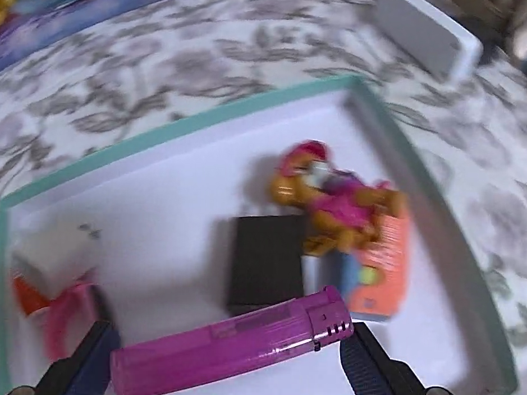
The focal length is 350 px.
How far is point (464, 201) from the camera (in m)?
0.194
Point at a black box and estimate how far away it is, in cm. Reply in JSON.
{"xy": [264, 262], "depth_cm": 17.1}
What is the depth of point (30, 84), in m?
0.340
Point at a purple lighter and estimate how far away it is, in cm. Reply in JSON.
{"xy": [231, 346], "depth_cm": 10.1}
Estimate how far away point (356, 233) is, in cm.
16.1
